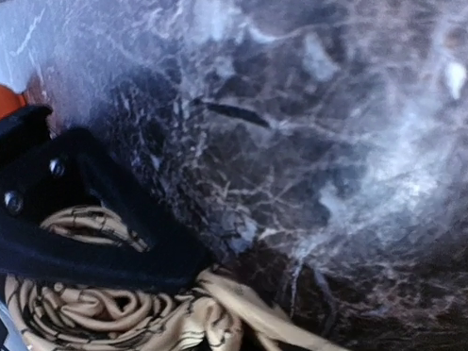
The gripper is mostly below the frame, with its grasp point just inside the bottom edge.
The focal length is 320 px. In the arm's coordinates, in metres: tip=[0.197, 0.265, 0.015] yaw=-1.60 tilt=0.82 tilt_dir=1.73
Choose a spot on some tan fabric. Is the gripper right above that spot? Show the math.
Tan fabric: pixel (114, 341)
Spot straight below the gripper: (225, 345)
Error right in the image ≈ -0.015 m
Error up in the image ≈ 0.015 m
Image right, in the arm's axes = (cos(yaw), sin(yaw)) = (cos(-1.60), sin(-1.60)) = (-0.029, -1.000)
Image up, in the arm's axes = (-sin(yaw), cos(yaw)) = (1.000, -0.029)
Move = error right × image right + error up × image up = -0.015 × (-0.029, -1.000) + 0.015 × (1.000, -0.029) = (0.015, 0.015) m
Goal = tip + move = (0.197, 0.265) + (0.015, 0.015) = (0.212, 0.280) m
Distance to move = √(0.015² + 0.015²) = 0.021 m
Lined up (within 0.02 m)? 0.021 ≥ 0.02, so no
